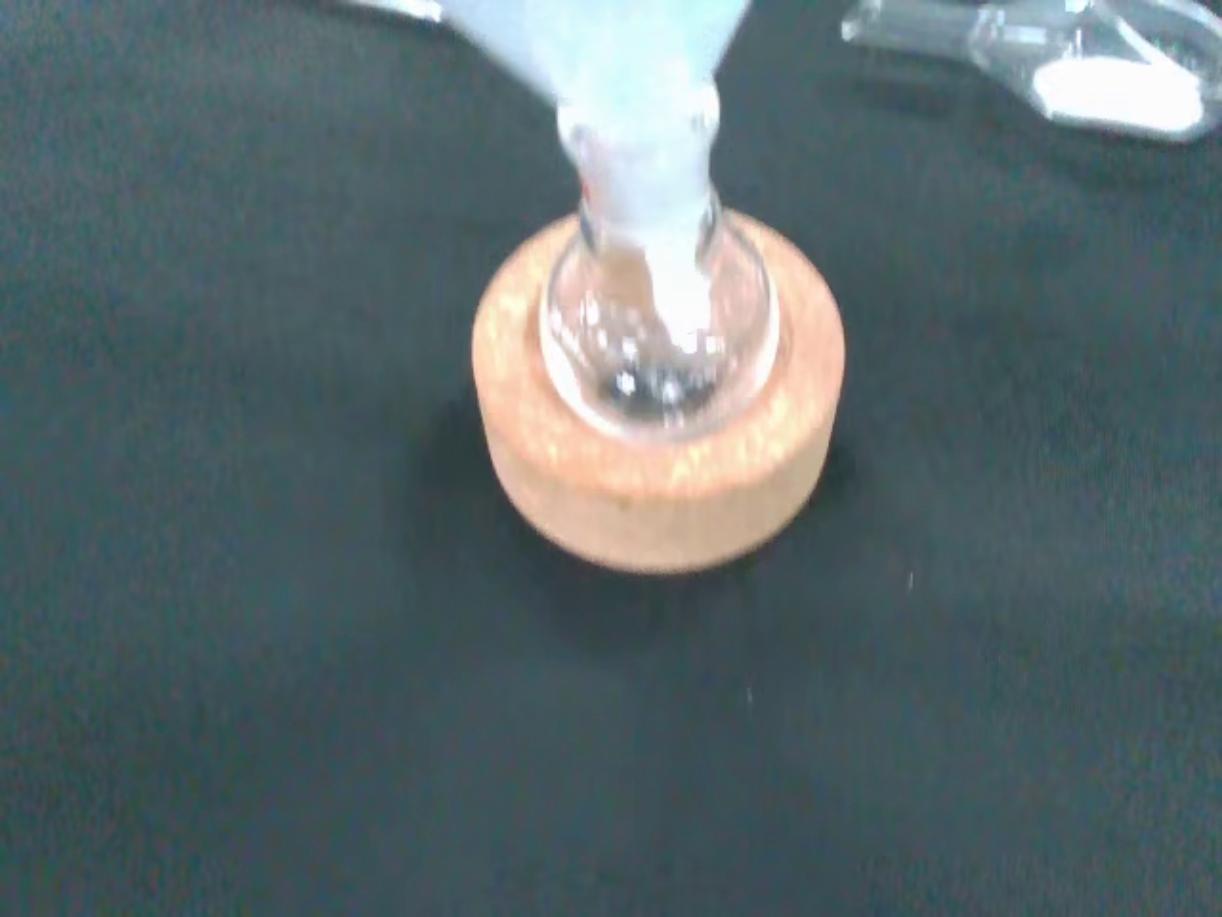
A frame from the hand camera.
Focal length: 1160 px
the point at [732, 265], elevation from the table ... 51 mm
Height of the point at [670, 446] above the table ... 31 mm
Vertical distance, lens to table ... 224 mm
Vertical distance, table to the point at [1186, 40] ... 15 mm
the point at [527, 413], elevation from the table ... 31 mm
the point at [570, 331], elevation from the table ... 40 mm
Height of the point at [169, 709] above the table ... 0 mm
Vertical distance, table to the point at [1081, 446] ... 0 mm
